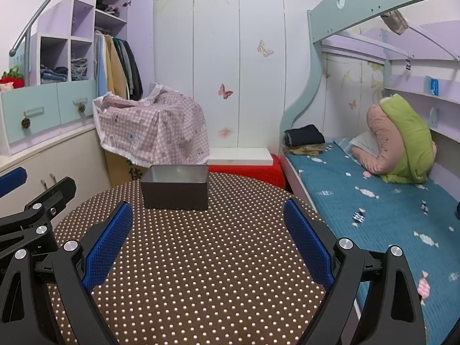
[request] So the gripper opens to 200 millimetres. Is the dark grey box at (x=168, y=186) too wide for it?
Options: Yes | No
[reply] No
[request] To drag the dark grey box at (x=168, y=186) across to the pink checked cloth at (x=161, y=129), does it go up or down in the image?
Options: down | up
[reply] up
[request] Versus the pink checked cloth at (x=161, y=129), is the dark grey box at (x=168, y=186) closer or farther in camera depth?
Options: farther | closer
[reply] closer
